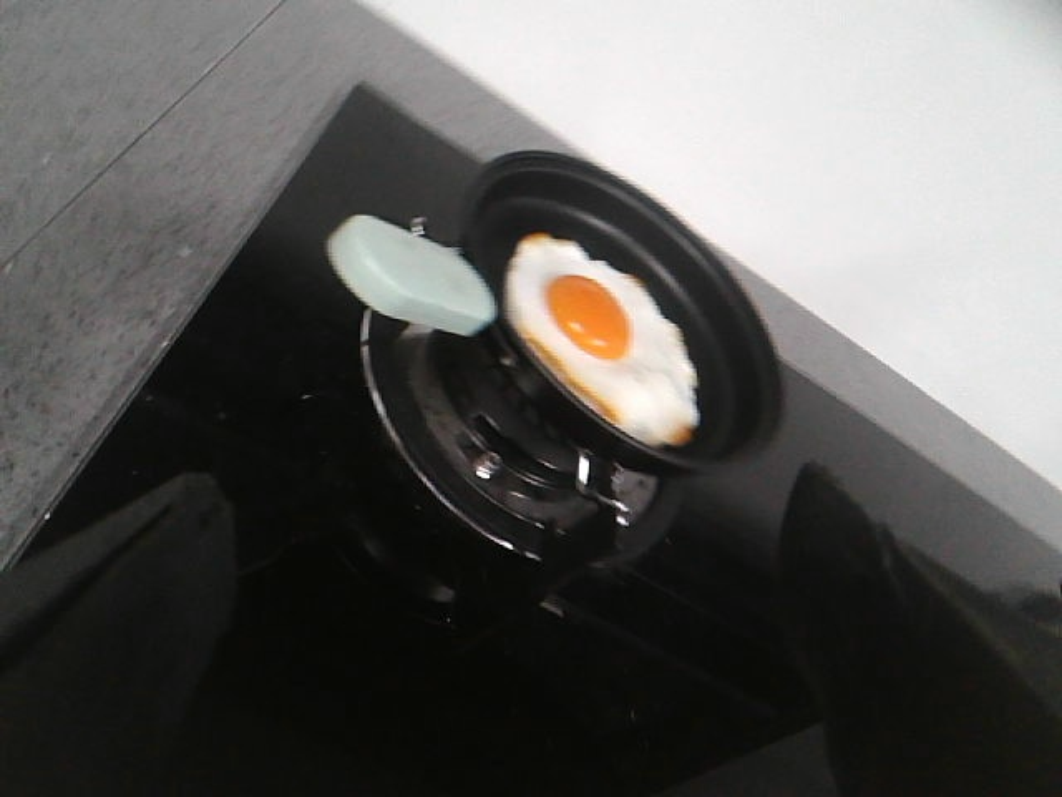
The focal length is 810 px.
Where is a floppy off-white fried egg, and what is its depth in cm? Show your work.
Location: (591, 322)
Endpoints: (515, 251), (697, 421)
Size in pixels = √((697 - 515)² + (421 - 251)²) = 249 px
True size ≈ 10.6 cm
Distance = focal length × true size / size in pixels = 810 × 10.6 / 249 = 34.5 cm
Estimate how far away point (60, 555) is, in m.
0.076
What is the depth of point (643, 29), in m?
0.534
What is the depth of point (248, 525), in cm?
28.0
